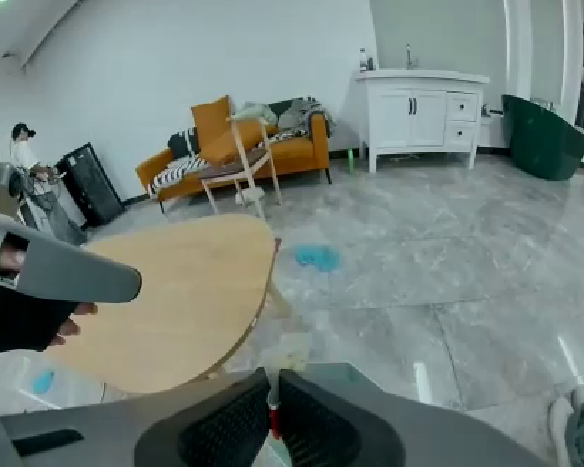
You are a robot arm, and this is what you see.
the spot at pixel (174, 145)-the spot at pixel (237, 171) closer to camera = The spot at pixel (237, 171).
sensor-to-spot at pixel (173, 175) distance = 1.75 m.
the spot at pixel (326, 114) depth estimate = 1.50 m.
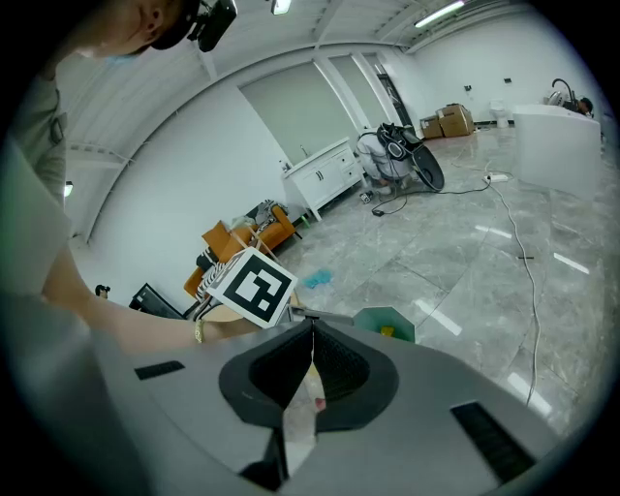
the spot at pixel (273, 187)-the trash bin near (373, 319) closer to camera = The trash bin near (373, 319).
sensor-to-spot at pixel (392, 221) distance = 1.15 m.
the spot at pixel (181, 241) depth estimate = 1.89 m.
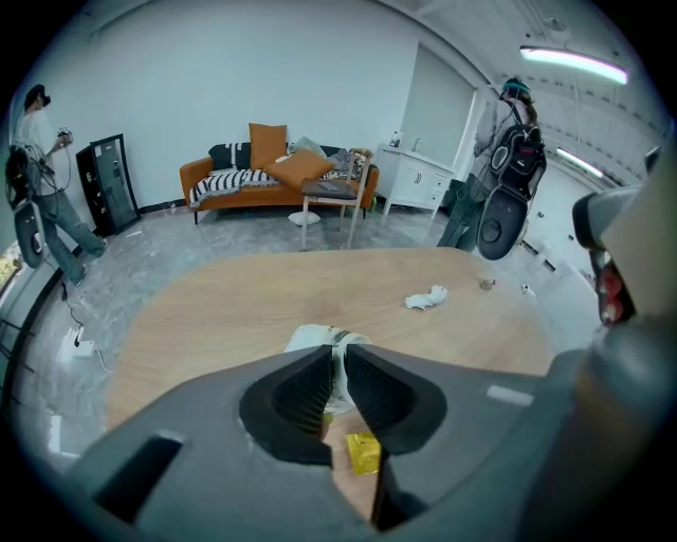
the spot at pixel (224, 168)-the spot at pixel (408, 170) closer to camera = The spot at pixel (224, 168).
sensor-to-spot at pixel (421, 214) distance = 2.28 m.
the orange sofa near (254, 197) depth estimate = 1.16 m.
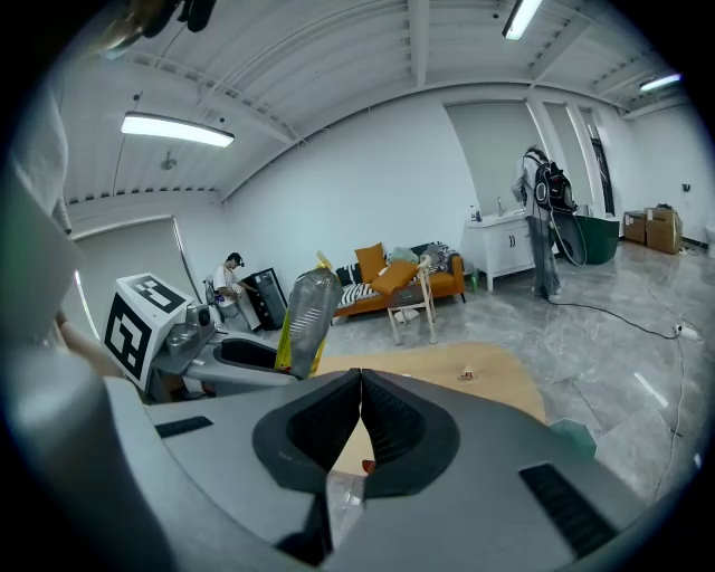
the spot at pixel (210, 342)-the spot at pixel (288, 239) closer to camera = The spot at pixel (210, 342).
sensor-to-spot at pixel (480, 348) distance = 0.56 m.
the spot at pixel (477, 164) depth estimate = 1.65 m.
